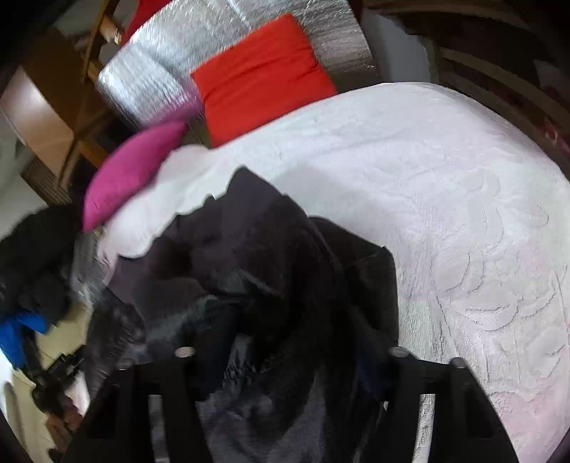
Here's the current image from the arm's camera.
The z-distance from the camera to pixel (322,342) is 4.5in.
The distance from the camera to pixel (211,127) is 21.6in.
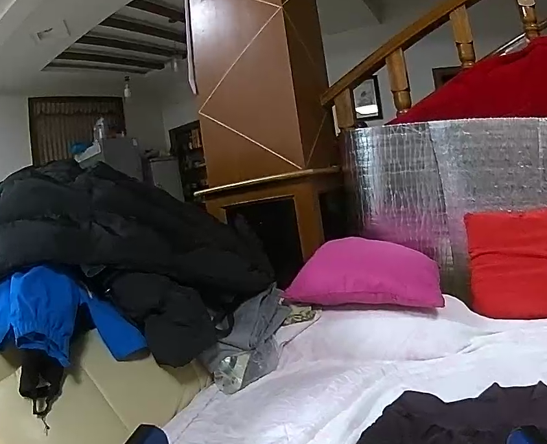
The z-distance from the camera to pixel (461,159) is 45.9in.
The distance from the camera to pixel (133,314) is 29.1in.
